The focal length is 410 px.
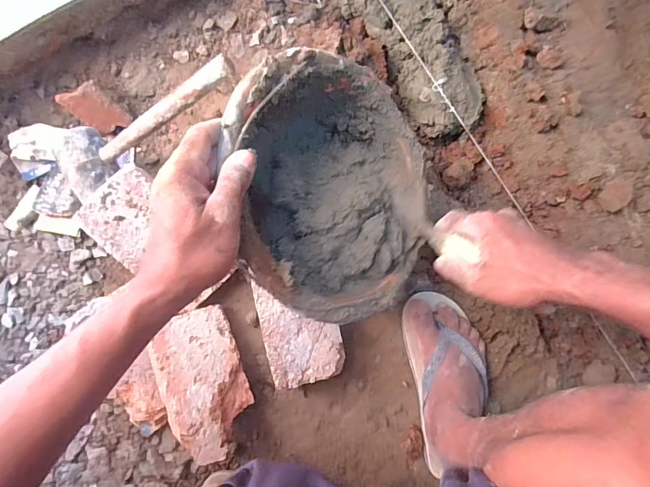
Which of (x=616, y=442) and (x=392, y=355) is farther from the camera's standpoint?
(x=392, y=355)

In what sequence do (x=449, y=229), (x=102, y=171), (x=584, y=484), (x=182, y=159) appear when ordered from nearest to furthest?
(x=584, y=484) < (x=182, y=159) < (x=449, y=229) < (x=102, y=171)

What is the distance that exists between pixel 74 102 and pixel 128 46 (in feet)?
0.408

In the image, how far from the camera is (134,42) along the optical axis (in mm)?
612

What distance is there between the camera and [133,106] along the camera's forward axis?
0.618 meters

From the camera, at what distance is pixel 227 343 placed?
0.549m

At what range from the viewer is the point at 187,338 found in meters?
0.529

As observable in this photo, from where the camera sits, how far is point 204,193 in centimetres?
28.7

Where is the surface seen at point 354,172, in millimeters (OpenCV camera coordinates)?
(32, -78, 447)

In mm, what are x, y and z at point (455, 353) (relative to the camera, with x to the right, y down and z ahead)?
(174, 147, 546)

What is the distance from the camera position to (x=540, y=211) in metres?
0.679

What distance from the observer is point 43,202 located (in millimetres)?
594

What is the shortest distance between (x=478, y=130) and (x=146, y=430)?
0.691 meters

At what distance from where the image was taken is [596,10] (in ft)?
2.177

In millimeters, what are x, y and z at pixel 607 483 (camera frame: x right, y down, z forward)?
(145, 123, 211)

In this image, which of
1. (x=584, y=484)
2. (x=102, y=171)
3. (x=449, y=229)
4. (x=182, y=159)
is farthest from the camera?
(x=102, y=171)

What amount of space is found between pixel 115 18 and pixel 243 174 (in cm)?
44.4

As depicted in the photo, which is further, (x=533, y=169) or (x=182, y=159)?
(x=533, y=169)

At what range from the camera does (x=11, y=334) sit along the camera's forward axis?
0.592 m

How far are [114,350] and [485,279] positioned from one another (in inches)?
11.41

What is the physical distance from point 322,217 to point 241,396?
29.3cm

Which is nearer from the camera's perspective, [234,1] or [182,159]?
[182,159]

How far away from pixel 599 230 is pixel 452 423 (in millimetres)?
411
